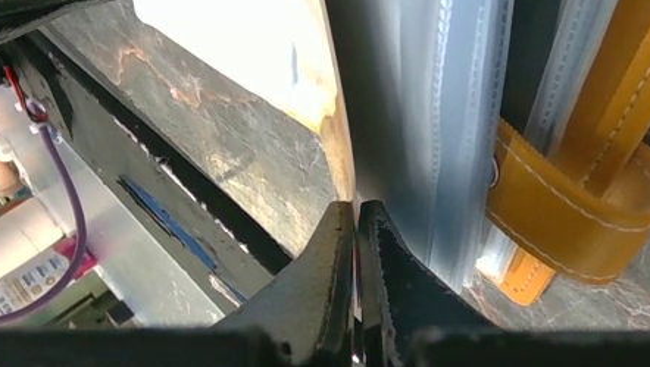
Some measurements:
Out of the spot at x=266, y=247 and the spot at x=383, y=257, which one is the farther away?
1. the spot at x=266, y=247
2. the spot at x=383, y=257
1
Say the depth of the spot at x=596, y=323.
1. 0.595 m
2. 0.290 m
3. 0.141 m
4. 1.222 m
3
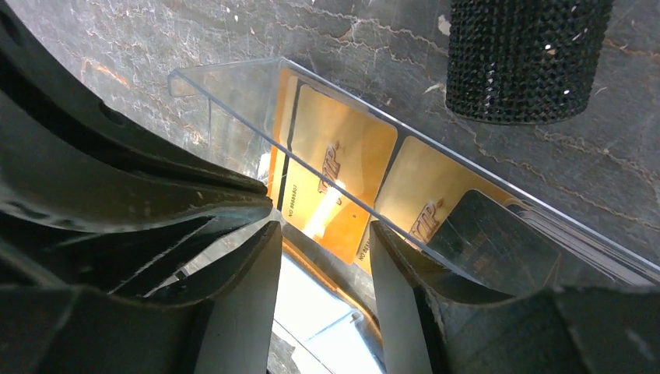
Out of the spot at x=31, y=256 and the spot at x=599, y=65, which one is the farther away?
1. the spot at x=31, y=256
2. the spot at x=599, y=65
2
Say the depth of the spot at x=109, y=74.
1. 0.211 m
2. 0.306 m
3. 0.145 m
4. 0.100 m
2
